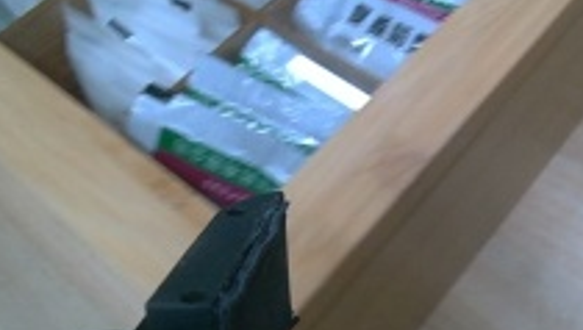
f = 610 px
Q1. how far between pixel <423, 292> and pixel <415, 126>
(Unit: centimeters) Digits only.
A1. 6.8

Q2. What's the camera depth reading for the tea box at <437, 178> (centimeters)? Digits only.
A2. 14.5

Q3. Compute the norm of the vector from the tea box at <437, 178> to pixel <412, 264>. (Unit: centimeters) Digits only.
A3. 3.2

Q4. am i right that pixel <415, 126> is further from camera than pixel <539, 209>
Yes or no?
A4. No.

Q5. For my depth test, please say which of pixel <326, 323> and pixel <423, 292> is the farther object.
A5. pixel <423, 292>

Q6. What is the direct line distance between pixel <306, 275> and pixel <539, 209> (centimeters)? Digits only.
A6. 12.2

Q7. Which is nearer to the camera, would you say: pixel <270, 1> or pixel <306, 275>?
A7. pixel <306, 275>

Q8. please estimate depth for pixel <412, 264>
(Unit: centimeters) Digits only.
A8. 16.5

